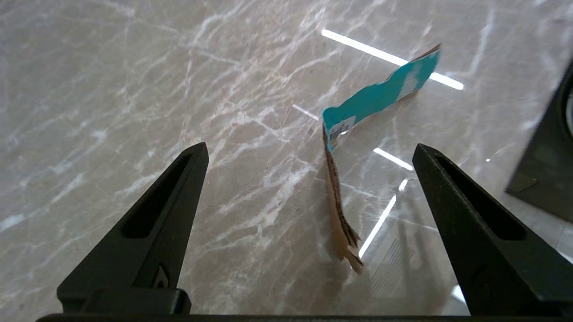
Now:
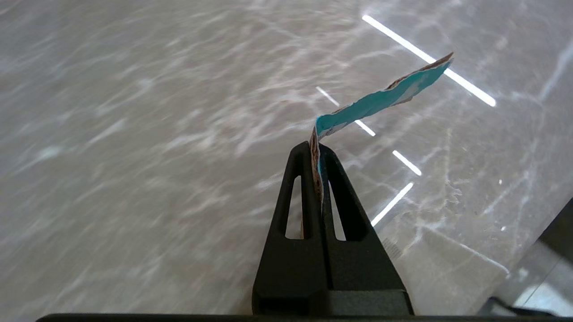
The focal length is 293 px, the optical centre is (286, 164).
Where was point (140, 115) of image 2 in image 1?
[98, 165]
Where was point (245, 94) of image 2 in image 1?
[196, 125]
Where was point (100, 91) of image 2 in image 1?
[57, 151]
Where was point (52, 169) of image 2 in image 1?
[15, 237]
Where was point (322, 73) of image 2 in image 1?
[266, 91]
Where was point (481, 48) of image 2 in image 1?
[409, 38]
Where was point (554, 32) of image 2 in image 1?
[471, 12]
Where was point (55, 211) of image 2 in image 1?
[22, 279]
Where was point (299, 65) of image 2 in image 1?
[243, 88]
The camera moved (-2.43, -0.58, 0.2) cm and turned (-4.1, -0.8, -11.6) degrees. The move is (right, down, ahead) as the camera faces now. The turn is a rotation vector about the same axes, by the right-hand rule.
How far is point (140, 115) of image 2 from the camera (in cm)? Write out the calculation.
In image 1: (98, 165)
Lens distortion: small
Without the rotation = (98, 165) rotated by (4.1, 0.8, 11.6) degrees = (108, 107)
Shift in x = 108 - 140 = -32 px
Pixels from centre = 108 - 286 = -178 px
Depth = (focal length * move right - pixels from centre * move ahead) / shift = (293 * (-2.43) - (-178) * 0.2) / (-32) = (-711.99 - (-35.6)) / (-32) = -676.39 / (-32) = 21.1 cm
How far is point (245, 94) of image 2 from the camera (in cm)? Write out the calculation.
In image 1: (196, 125)
Lens distortion: small
Without the rotation = (196, 125) rotated by (4.1, 0.8, 11.6) degrees = (211, 87)
Shift in x = 211 - 245 = -34 px
Pixels from centre = 211 - 286 = -75 px
Depth = (focal length * move right - pixels from centre * move ahead) / shift = (293 * (-2.43) - (-75) * 0.2) / (-34) = (-711.99 - (-15)) / (-34) = -696.99 / (-34) = 20.5 cm
